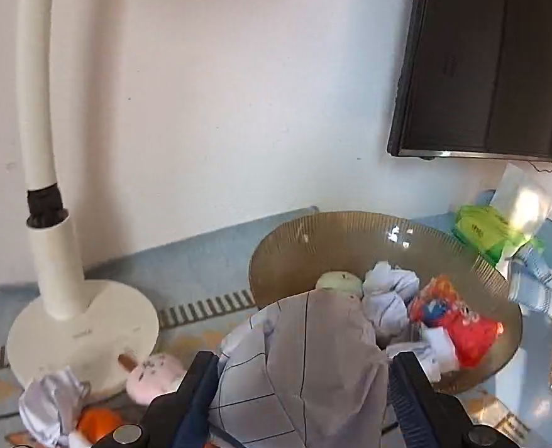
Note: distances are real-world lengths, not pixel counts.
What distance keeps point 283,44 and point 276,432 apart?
0.405 meters

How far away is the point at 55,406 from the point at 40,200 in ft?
0.553

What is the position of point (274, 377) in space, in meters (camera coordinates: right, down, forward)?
(-0.001, 0.039, 0.094)

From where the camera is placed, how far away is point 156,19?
0.329m

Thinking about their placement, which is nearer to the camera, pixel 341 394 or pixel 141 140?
pixel 341 394

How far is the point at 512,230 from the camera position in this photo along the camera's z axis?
508mm

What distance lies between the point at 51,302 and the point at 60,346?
46mm

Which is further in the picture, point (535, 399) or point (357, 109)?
point (357, 109)

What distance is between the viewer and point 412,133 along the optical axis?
1.345 ft

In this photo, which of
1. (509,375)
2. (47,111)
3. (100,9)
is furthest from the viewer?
(509,375)

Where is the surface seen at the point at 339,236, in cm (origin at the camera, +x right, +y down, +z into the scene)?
(7.5, 1.4, 45.1)

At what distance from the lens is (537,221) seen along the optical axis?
0.490 m

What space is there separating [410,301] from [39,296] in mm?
391

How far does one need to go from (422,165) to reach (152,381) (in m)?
0.520

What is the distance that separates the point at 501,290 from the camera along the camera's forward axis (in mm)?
352

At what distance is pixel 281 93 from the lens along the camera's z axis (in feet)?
1.417

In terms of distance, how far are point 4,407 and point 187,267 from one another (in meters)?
0.263

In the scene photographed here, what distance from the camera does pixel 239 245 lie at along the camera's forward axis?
0.484 m

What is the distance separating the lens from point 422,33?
13.93 inches

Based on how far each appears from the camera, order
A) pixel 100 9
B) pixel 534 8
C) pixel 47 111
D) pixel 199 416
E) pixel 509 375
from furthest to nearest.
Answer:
pixel 534 8 → pixel 509 375 → pixel 100 9 → pixel 47 111 → pixel 199 416

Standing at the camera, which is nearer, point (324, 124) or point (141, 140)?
point (141, 140)

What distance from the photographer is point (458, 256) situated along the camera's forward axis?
41.4 cm

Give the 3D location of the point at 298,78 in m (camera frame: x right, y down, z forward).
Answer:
(0.025, -0.172, 0.432)
